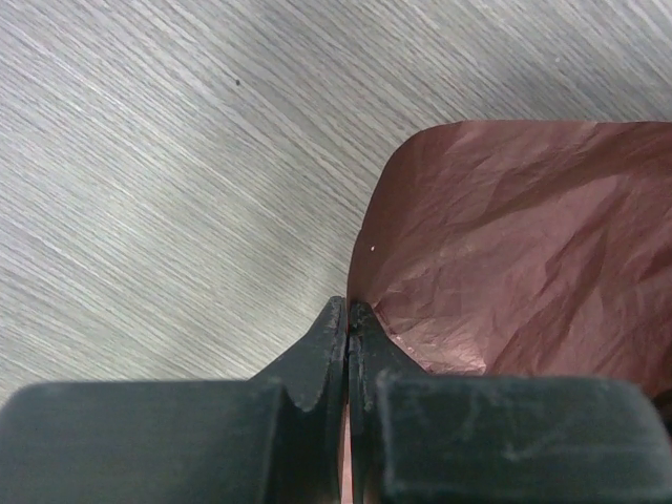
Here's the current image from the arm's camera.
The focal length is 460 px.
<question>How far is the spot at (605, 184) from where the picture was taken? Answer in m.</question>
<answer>about 0.200 meters</answer>
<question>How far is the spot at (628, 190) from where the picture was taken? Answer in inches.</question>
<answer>about 8.0 inches</answer>
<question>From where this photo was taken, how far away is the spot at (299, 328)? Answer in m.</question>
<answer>about 0.230 meters</answer>
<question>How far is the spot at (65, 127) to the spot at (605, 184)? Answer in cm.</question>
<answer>about 24.0 centimeters</answer>
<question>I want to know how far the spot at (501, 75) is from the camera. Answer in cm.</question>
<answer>about 18.7 centimeters</answer>
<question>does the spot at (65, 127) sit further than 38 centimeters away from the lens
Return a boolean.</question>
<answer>false</answer>
